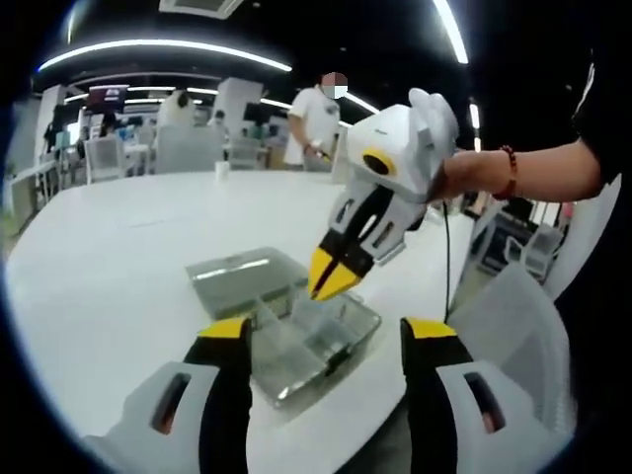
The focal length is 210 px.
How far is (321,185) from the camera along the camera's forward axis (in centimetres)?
115.7

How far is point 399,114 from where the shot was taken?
128 mm

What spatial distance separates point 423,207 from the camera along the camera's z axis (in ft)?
0.546

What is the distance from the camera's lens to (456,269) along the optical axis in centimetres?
50.9

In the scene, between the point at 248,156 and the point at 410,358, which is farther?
the point at 248,156

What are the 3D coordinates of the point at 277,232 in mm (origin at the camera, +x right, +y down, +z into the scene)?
(-114, 7, 503)

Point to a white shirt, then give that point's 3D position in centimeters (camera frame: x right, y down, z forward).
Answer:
(316, 118), at (-6.3, -83.4, 143.4)

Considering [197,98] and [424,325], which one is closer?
[424,325]

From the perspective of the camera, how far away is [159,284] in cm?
24.4

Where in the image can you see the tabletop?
(109, 257)

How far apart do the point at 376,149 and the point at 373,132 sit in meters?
0.012

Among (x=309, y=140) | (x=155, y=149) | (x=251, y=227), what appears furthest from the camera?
(x=309, y=140)

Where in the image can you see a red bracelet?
(513, 173)

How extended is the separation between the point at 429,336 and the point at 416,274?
405 millimetres

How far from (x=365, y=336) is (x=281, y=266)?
18.2 centimetres

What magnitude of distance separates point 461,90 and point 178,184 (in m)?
4.403

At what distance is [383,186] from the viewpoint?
18.4 cm

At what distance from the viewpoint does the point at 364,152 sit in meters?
0.140

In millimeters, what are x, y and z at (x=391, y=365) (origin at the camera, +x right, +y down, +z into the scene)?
(85, 174, 218)

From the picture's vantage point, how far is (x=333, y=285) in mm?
184
